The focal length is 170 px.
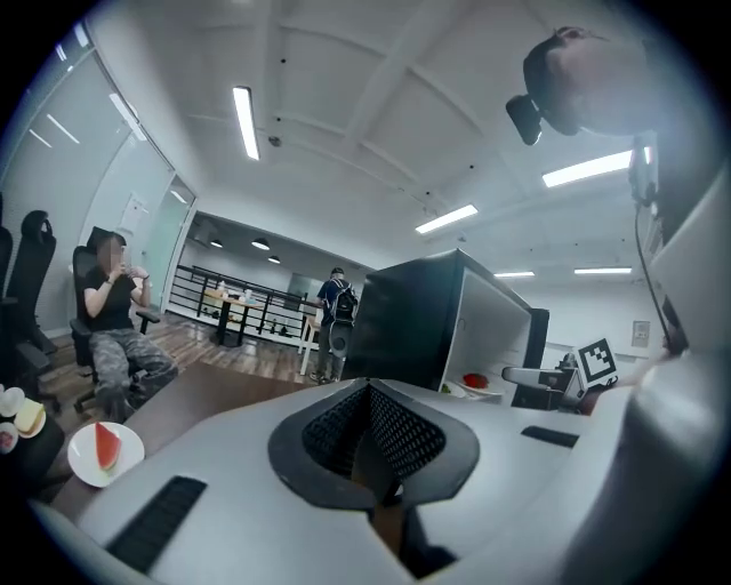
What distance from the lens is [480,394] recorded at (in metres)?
0.348

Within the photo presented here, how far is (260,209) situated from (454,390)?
12.948 ft

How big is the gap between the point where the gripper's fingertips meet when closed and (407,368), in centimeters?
19.3

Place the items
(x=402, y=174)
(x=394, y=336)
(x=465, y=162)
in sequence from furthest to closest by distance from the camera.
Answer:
1. (x=402, y=174)
2. (x=465, y=162)
3. (x=394, y=336)

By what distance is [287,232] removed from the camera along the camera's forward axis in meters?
3.174

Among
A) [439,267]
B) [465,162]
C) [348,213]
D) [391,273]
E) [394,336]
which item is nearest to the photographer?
[439,267]

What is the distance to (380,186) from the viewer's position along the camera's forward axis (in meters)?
3.230

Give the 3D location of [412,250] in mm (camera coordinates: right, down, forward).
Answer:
(1229, -1128, 4270)

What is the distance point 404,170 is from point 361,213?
133.8 centimetres

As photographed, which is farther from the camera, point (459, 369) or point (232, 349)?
point (232, 349)

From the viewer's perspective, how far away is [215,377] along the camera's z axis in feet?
1.502

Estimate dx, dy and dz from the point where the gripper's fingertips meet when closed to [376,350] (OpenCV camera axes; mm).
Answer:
(18, 73, 271)

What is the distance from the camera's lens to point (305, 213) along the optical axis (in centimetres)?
326.6

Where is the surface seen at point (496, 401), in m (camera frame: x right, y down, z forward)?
(0.393, 0.321, 0.393)

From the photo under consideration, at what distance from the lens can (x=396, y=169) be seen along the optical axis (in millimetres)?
2729

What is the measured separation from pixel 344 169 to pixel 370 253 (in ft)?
6.102

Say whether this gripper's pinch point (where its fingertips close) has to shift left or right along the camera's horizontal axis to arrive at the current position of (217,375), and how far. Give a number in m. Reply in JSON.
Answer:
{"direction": "left", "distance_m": 0.542}

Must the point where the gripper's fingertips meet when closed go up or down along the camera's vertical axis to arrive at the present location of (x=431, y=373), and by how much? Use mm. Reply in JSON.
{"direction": "down", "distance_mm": 61}

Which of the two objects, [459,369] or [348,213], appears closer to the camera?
[459,369]

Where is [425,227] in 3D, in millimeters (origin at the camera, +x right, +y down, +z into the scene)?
(1073, -1187, 2859)

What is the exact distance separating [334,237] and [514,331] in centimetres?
357.1

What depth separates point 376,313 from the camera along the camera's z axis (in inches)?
16.69

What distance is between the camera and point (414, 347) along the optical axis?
277 mm

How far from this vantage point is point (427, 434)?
0.063m

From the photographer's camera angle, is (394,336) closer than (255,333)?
Yes

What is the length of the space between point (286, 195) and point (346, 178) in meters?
1.306

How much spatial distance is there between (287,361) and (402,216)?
397.1 cm
